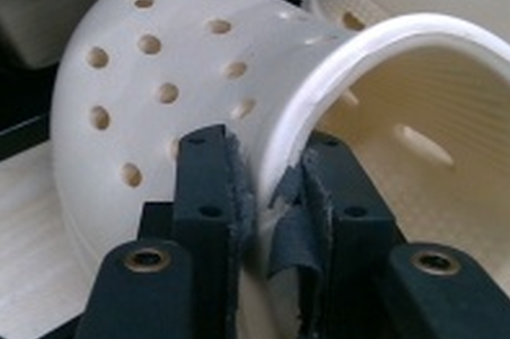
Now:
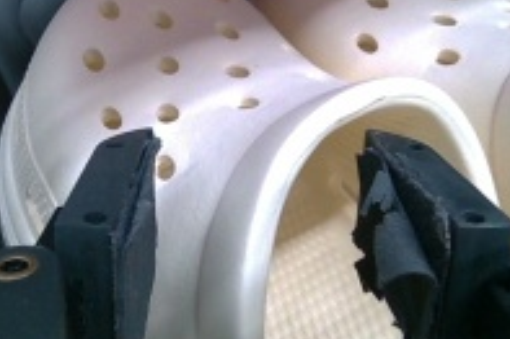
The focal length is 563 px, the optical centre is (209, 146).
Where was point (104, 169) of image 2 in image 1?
on the gripper
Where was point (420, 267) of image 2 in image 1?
on the gripper
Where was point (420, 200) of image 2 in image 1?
on the gripper
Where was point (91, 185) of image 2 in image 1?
on the gripper
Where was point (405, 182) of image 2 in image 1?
on the gripper
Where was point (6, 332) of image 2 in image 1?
on the gripper
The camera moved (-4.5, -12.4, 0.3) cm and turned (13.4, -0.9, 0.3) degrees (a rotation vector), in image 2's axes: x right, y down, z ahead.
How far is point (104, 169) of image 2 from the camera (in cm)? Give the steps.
Match in image 1: it moves with the camera, so can't triangulate
Depth by eye ~ 8.9 cm
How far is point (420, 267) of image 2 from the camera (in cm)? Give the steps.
Match in image 1: it moves with the camera, so can't triangulate
Depth by eye ~ 7.9 cm
